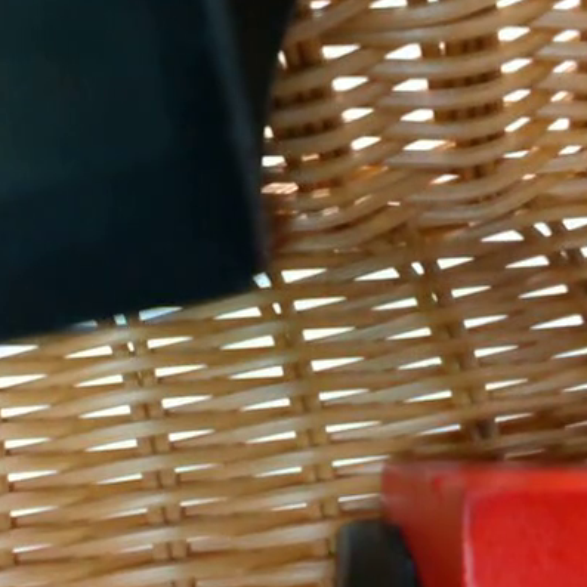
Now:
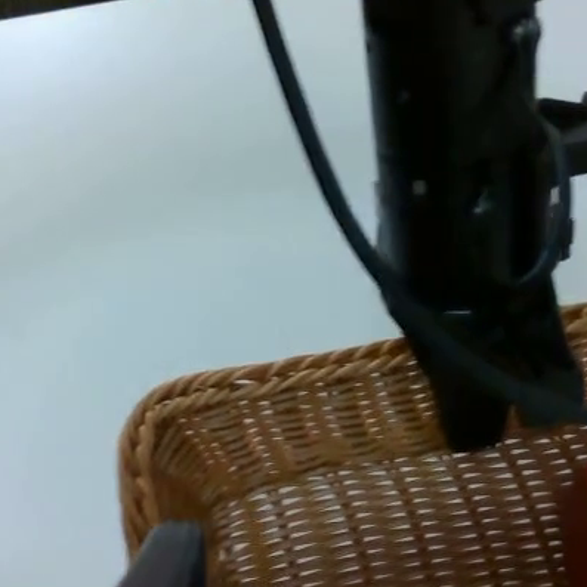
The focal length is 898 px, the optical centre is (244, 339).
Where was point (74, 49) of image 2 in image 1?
out of view
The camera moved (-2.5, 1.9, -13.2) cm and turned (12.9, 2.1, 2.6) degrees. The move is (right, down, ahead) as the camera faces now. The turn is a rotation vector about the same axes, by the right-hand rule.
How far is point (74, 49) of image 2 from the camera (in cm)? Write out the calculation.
Match in image 1: out of view, so can't triangulate
Estimated depth ≈ 64.6 cm
